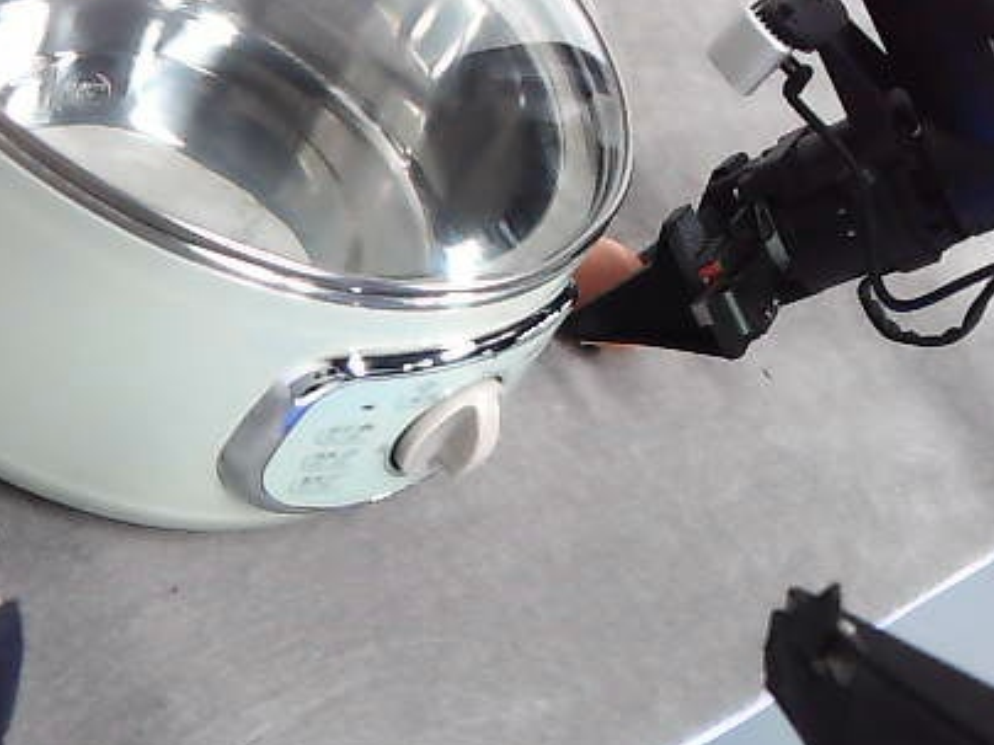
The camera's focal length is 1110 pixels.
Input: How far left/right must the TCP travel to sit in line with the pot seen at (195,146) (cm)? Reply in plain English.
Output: Compared with the fingertips, the pot seen at (195,146) sits off to the side by 8.0 centimeters left.
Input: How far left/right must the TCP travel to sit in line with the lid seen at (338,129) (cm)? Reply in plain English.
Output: Compared with the fingertips, the lid seen at (338,129) sits off to the side by 2.4 centimeters left.
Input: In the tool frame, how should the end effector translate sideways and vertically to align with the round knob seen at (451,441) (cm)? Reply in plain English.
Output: In the tool frame, pointing the fingers straight at the round knob seen at (451,441) calls for a shift of 1.4 centimeters right and 5.2 centimeters down.
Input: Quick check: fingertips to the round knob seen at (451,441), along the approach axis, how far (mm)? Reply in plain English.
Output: Projected onto the approach axis, the distance from the fingertips to the round knob seen at (451,441) comes to 186 millimeters.
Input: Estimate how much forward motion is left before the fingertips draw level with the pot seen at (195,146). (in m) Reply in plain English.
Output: Projected onto the approach axis, the distance from the fingertips to the pot seen at (195,146) comes to 0.327 meters.
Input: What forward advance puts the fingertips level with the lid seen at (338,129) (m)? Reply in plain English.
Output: Depth-wise, along the approach, the lid seen at (338,129) lies in front of the fingers by 0.321 meters.
